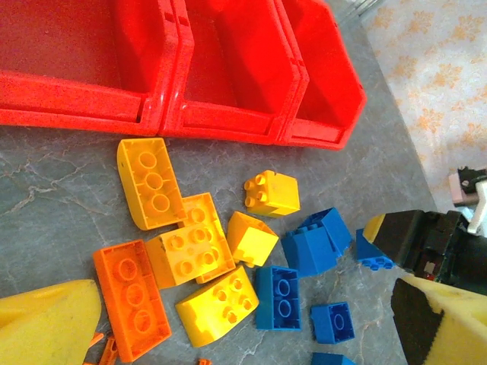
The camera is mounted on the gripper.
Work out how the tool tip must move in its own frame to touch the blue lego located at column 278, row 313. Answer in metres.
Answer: Right by 0.027 m, down by 0.122 m, forward by 0.097 m.
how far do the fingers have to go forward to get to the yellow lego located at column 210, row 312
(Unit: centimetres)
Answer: 7.4 cm.
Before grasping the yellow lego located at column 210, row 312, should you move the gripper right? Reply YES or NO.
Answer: NO.
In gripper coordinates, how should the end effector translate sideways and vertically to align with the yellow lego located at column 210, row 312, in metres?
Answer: Left by 0.022 m, down by 0.094 m.
